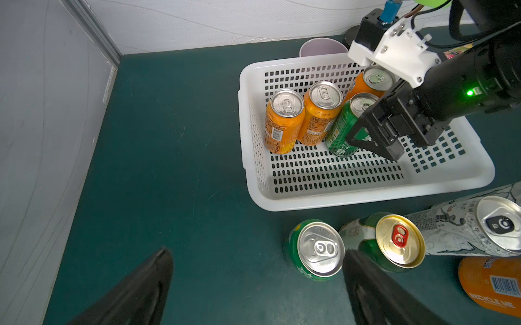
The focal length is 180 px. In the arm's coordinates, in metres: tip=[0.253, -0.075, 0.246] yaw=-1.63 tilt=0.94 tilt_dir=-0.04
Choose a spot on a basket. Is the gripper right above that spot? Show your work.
Basket: pixel (366, 194)
Spot straight below the gripper: (261, 256)
Offset right in the image: about 0.141 m
Offset up in the image: about 0.069 m
Image right, in the arm's axes = (cos(yaw), sin(yaw)) = (cos(-1.63), sin(-1.63)) = (-0.059, -0.998)
Image up, in the arm's axes = (-sin(yaw), cos(yaw)) = (0.998, -0.059)
Move = offset right * image right + offset up * image up = 0.141 * (-0.059, -0.998) + 0.069 * (0.998, -0.059) = (0.061, -0.145) m
Goal = tip + move = (0.253, -0.075) + (0.061, -0.145) = (0.314, -0.220) m
Distance to move = sqrt(0.061^2 + (-0.145)^2) = 0.157 m
Lined up (within 0.02 m)? 0.157 >= 0.02, so no
